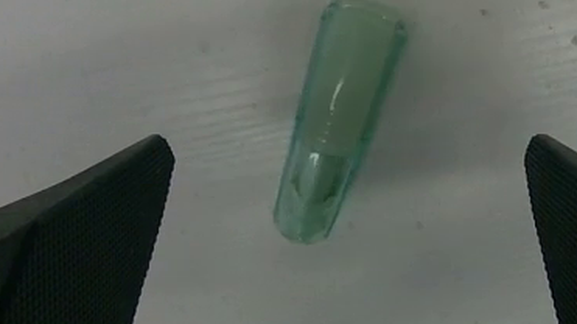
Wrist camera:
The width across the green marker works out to 2.5 centimeters.
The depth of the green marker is 18.1 centimeters.
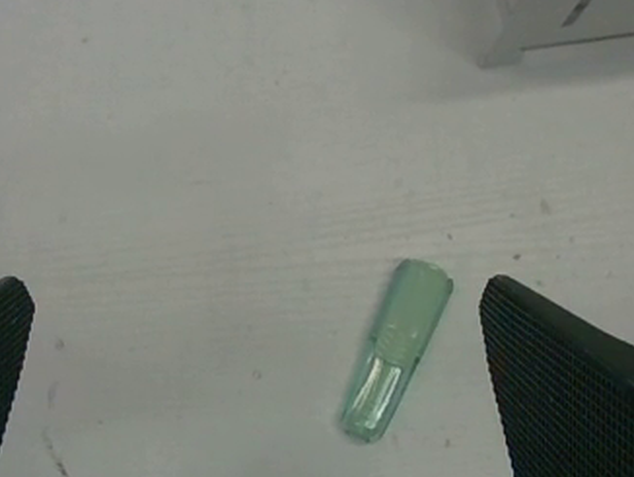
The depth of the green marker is 34.7 centimeters.
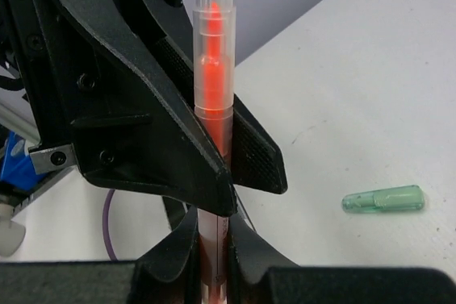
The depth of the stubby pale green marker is 34.6 centimeters.
